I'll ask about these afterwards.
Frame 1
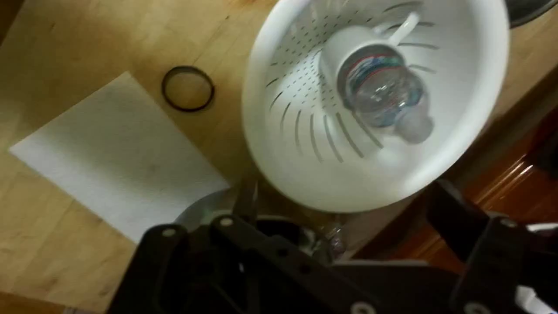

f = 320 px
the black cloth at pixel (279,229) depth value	47.5 cm
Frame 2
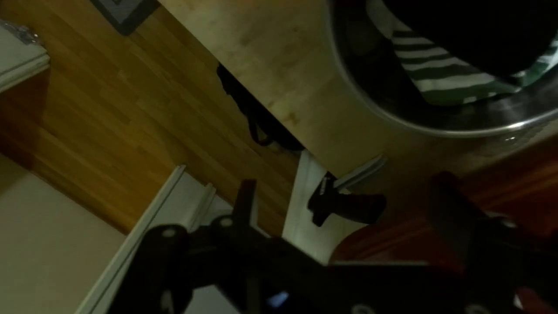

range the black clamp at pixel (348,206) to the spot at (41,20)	162.5 cm
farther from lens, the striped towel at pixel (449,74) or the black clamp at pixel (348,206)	the black clamp
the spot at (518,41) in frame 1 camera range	46.8 cm
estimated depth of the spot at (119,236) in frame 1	49.0 cm
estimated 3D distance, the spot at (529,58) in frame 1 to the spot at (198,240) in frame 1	58.2 cm
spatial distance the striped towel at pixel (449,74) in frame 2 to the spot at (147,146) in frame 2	171.4 cm
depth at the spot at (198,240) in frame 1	11.2 cm
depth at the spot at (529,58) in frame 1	48.7 cm
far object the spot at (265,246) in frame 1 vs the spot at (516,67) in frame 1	the spot at (516,67) in frame 1
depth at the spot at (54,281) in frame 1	49.5 cm
